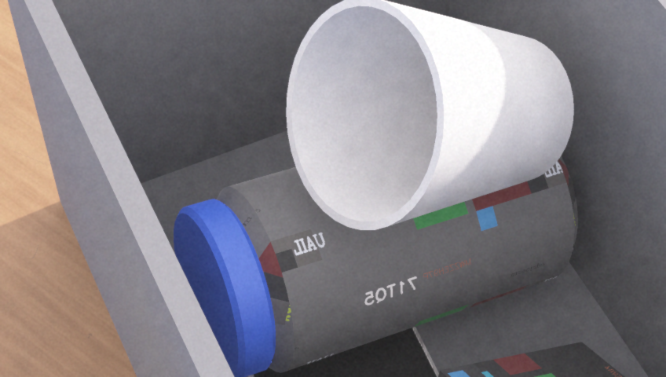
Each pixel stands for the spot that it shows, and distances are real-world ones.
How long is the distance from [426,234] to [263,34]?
0.401 feet

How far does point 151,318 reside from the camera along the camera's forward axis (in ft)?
1.34

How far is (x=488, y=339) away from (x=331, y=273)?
0.344 feet

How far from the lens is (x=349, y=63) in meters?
0.47

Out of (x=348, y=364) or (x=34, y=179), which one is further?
(x=34, y=179)

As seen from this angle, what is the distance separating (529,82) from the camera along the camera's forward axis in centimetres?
44.6

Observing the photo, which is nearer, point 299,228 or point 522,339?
point 299,228

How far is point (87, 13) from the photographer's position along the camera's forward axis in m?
0.49

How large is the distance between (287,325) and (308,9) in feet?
0.49

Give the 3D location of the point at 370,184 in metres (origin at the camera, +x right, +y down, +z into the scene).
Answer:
(0.013, -0.001, 0.466)

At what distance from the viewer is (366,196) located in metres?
0.46

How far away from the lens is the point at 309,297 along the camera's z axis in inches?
18.42

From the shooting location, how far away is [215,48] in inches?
21.29

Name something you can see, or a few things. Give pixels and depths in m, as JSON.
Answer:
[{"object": "cup", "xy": [391, 111], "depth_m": 0.485}]

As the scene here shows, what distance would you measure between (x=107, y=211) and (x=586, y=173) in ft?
0.68

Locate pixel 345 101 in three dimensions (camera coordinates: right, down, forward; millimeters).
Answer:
(4, -32, 473)

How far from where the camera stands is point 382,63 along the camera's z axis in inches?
18.68

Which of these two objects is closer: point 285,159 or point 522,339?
point 522,339
